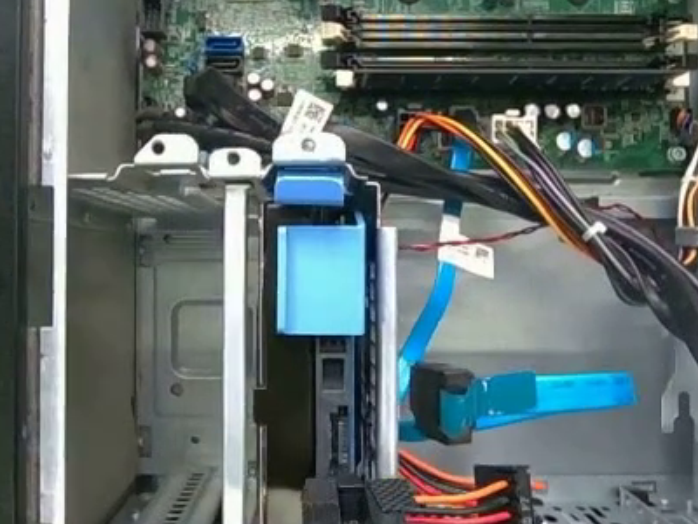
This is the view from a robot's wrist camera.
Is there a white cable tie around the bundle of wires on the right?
Yes, there is.
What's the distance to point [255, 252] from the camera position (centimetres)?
17.1
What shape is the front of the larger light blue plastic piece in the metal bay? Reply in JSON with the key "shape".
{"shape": "rectangular"}
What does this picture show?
It shows the inside of a desktop computer case, with a green circuit board at the top, a metal drive bay on the left and various cables on the right.
